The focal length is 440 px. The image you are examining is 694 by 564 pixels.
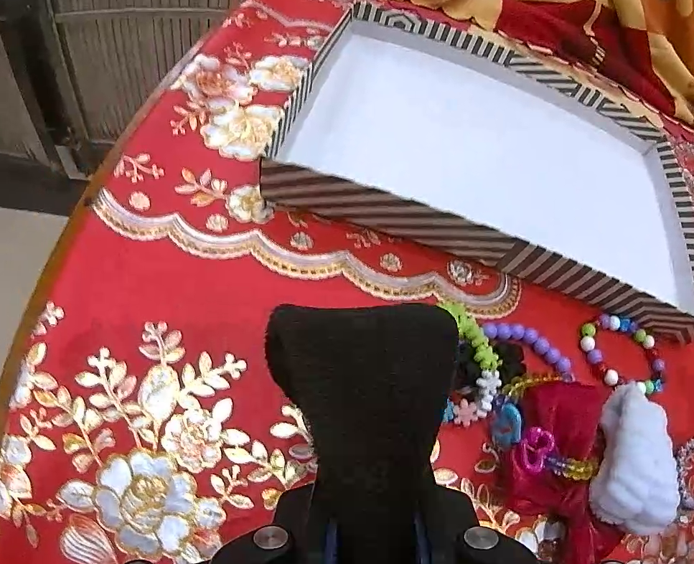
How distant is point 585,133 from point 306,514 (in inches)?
16.31

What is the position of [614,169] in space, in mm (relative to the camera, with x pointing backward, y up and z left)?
(-348, 113, -243)

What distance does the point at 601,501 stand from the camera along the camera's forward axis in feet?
0.56

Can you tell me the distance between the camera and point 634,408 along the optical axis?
196mm

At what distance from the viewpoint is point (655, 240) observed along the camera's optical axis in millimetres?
315

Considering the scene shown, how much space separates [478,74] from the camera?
0.37 meters

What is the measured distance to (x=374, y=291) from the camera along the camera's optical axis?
242 mm

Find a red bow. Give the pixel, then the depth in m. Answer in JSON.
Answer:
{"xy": [557, 448], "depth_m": 0.190}

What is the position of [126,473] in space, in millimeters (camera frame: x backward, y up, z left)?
(-175, -85, 105)

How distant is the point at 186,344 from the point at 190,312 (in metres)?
0.02

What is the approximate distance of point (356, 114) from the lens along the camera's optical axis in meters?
0.31

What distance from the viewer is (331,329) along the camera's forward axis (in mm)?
113

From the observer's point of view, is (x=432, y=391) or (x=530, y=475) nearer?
(x=432, y=391)

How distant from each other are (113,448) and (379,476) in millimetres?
152

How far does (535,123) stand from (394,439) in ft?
1.13

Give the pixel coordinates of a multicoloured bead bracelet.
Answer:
[623, 348]

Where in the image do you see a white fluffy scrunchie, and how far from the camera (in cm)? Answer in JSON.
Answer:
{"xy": [636, 463], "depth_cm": 17.1}

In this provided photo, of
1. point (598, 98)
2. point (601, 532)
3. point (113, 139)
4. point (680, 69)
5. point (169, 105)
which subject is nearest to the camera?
point (601, 532)

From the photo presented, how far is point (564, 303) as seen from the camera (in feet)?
0.86

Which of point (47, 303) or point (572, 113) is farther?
point (572, 113)

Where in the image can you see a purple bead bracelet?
(529,339)
